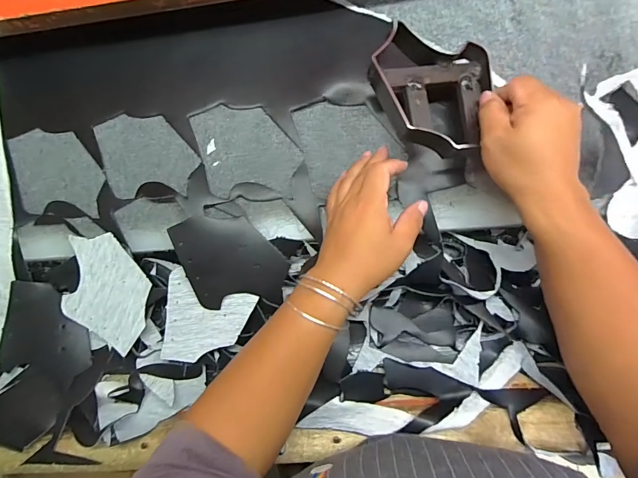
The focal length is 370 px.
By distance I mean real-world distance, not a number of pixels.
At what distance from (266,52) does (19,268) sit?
15.94 inches

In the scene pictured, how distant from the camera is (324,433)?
37.2 cm

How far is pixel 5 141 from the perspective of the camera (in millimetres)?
430

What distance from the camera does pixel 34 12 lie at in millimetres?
379

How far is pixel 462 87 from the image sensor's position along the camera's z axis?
38.1 cm

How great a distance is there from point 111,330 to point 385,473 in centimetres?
33.0

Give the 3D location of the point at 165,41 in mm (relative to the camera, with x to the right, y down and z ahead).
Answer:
(-201, -257, 468)

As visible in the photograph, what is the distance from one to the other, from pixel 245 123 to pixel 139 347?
28.7cm

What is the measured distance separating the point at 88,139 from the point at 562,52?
1.812 ft

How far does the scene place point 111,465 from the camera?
1.204 ft

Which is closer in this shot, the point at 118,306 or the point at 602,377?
the point at 602,377

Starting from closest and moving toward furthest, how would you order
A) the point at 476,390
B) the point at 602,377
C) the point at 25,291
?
the point at 602,377
the point at 476,390
the point at 25,291

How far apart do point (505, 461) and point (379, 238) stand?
0.180m

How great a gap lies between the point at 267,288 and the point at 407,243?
0.162 meters

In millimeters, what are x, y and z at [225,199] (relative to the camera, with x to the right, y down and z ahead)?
(-109, -45, 420)

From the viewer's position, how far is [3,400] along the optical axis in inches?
15.31

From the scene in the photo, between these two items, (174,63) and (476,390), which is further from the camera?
(174,63)

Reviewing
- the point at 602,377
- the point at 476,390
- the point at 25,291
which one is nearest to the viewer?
the point at 602,377

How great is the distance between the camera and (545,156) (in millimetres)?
312

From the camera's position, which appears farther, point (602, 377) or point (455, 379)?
point (455, 379)

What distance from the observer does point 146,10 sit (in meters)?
0.400

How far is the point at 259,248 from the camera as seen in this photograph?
400mm

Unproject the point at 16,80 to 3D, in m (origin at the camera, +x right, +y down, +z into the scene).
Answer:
(-0.388, -0.203, 0.446)
